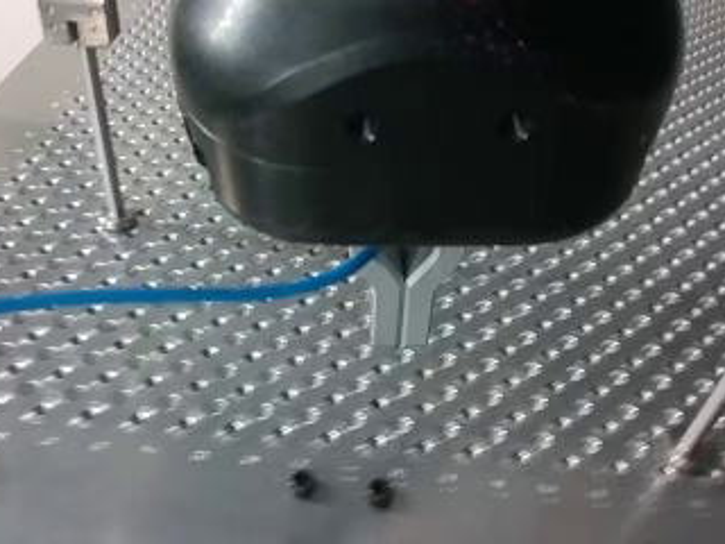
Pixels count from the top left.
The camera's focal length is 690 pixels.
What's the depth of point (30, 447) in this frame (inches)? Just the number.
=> 10.7
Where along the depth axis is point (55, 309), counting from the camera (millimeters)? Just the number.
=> 327
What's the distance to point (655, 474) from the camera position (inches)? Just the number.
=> 11.3
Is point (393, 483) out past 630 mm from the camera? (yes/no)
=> no
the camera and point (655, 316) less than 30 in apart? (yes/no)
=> yes
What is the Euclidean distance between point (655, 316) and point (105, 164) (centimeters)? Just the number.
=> 29.5
